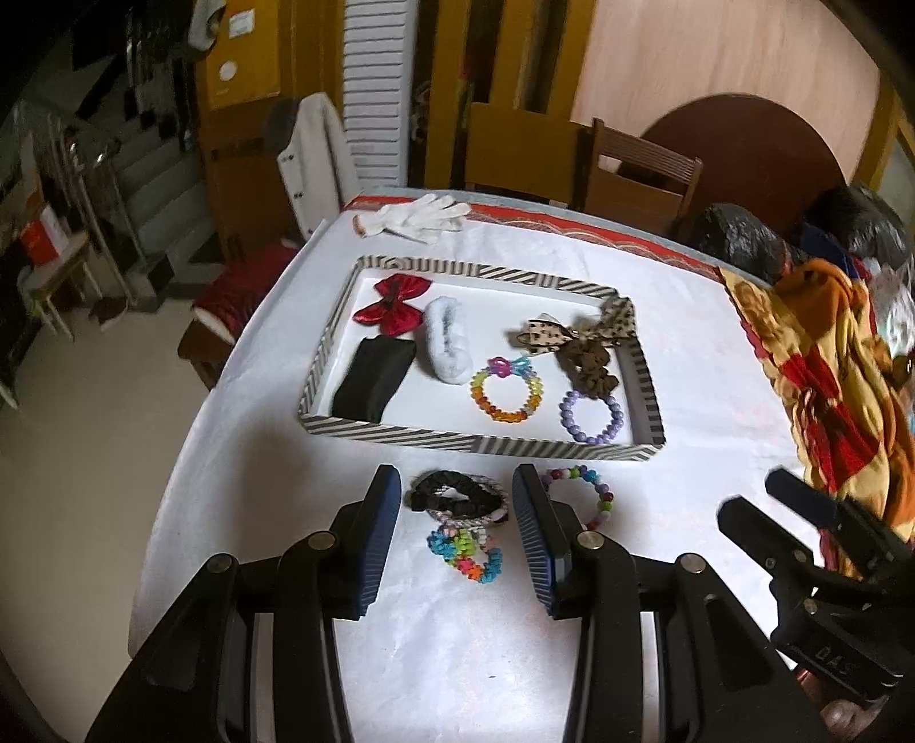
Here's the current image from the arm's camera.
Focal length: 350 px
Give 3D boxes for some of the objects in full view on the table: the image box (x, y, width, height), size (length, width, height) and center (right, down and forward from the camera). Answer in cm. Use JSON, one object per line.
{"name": "black braided bracelet", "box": [410, 470, 92, 49], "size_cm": [6.8, 3.5, 1.6], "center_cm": [-0.1, 9.9, 26.9]}

